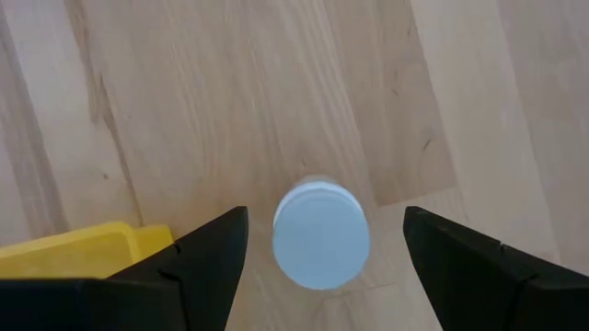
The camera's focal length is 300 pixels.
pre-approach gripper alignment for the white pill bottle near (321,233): left by 0 cm, down by 1 cm
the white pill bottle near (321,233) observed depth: 12 cm
